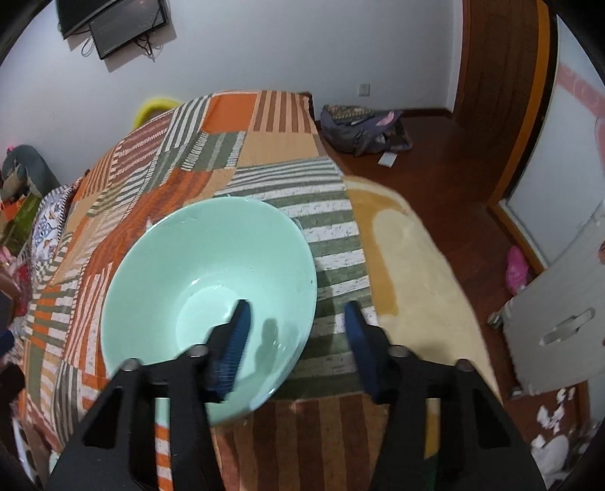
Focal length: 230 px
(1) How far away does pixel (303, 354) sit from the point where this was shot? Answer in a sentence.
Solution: Seen from the camera, pixel (303, 354) lies at a depth of 5.3 in.
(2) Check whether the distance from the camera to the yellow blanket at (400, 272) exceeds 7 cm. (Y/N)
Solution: Y.
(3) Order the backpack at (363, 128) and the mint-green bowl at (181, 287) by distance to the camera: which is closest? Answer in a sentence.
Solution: Measured from the camera, the closer of the backpack at (363, 128) and the mint-green bowl at (181, 287) is the mint-green bowl.
